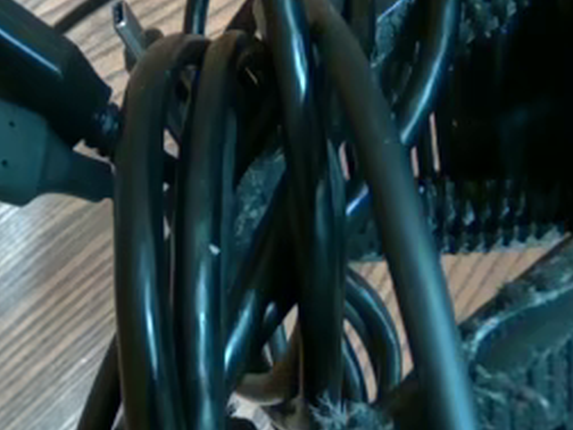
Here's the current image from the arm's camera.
quick q: the surface at 430,174 under 90 millimetres from the cam?
no

How far does the surface at 453,394 lie from the point of view of this shot? In millimetres, please.
63 millimetres

distance the surface at 455,267 and the surface at 78,285
In millimetres, please.
185 millimetres

What distance separates the surface at 60,358 from the camera? In millimetres, please.
268 millimetres

